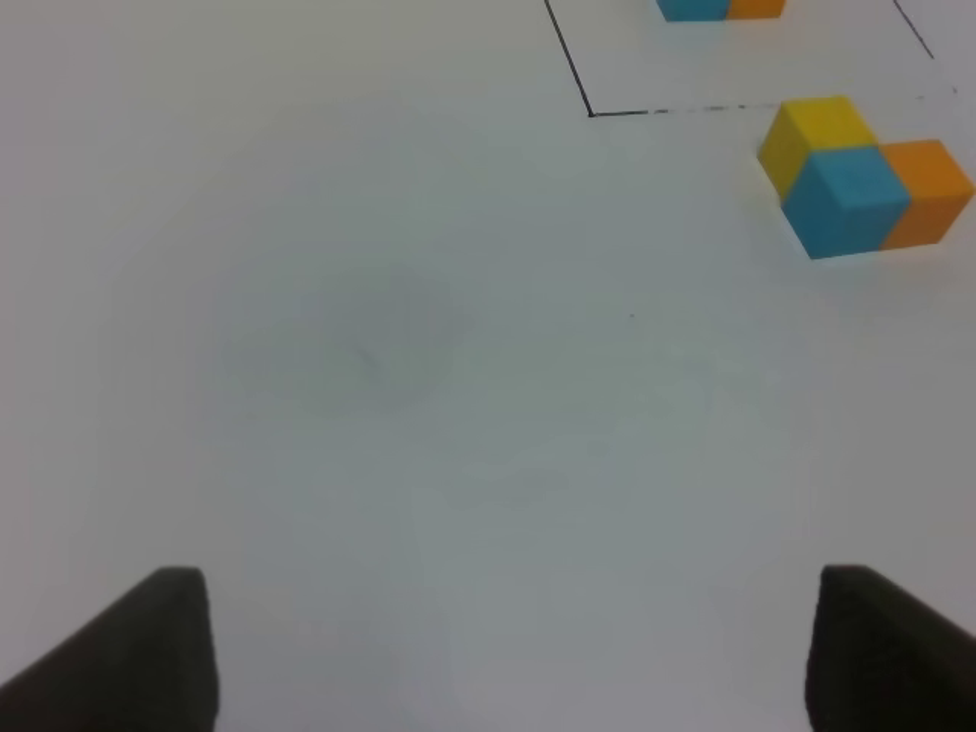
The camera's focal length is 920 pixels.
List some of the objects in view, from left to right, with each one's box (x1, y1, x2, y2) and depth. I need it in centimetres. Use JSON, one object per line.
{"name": "yellow cube", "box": [759, 96, 878, 200], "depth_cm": 48.4}
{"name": "blue cube", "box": [782, 146, 910, 259], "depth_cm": 45.8}
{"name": "orange cube", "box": [881, 140, 974, 250], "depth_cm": 46.0}

